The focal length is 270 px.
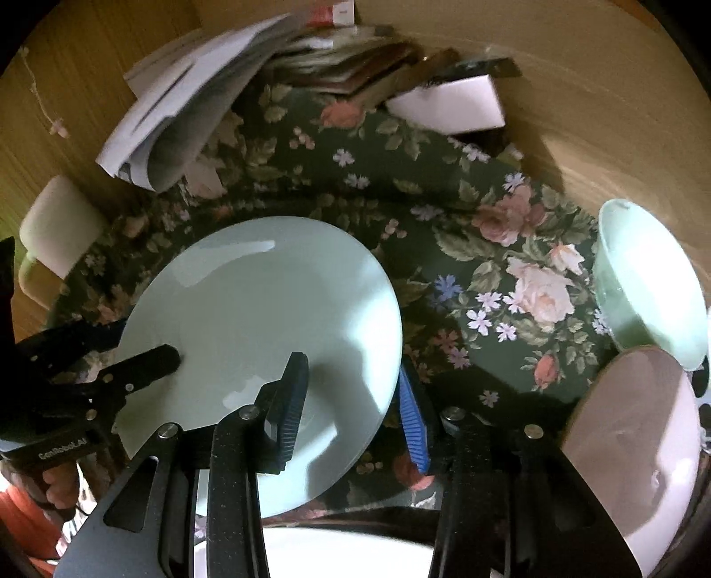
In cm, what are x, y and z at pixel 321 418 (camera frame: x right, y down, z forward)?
(-1.2, 5.6, 11.6)

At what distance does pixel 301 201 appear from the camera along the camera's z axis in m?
0.204

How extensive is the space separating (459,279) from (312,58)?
0.159m

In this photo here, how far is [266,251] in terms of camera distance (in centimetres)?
14.7

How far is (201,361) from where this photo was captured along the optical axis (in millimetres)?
141

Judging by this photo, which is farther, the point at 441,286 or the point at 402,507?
the point at 441,286

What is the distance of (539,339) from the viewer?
0.134 meters

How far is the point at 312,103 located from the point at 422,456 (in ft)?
0.526

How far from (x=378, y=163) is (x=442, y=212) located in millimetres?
67

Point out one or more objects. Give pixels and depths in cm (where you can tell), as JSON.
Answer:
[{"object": "green plate", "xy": [266, 301], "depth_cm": 14.4}, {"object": "green bowl", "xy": [649, 280]}, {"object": "cloth", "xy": [467, 222], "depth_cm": 17.9}, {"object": "pink bowl", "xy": [644, 445]}, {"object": "white plate", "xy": [337, 547]}, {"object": "papers", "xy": [177, 102], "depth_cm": 9.2}]

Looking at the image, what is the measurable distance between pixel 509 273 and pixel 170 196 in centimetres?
30.9

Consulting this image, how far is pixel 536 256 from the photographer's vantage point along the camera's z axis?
16.2cm

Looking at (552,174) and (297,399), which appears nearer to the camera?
(297,399)

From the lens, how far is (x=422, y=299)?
159 mm

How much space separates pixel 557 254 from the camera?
0.165 meters

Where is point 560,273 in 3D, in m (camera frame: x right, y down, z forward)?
(0.154, -0.015, 0.155)

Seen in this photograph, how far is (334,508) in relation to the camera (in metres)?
0.109

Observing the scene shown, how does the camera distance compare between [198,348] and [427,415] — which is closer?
[427,415]
